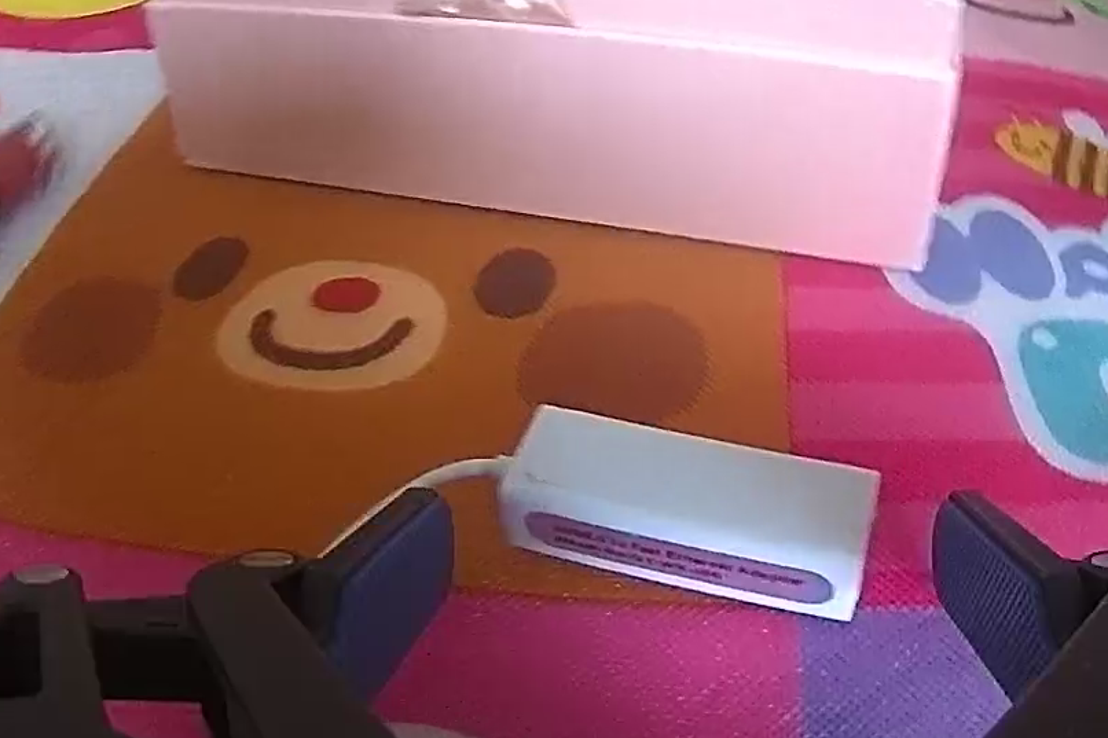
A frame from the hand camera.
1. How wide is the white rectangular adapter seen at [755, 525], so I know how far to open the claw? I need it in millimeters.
24
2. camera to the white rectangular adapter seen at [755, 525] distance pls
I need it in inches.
6.0
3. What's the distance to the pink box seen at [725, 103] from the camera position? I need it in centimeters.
21.3
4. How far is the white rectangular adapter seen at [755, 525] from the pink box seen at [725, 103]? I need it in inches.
3.7
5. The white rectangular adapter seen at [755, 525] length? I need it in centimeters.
5.8
